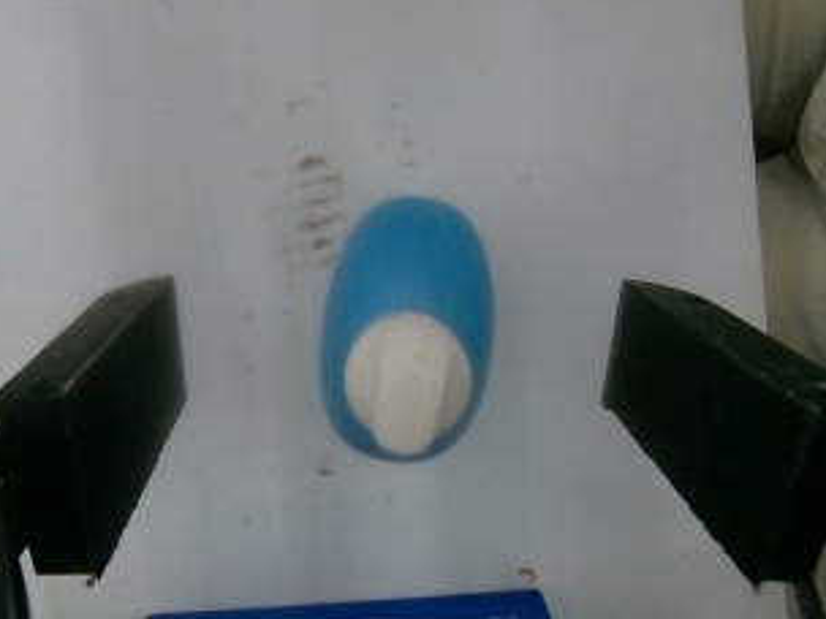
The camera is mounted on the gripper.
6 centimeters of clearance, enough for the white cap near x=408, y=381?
Yes.

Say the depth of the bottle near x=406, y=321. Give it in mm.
153 millimeters.

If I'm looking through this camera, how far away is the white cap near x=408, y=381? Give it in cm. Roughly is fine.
14 centimeters.

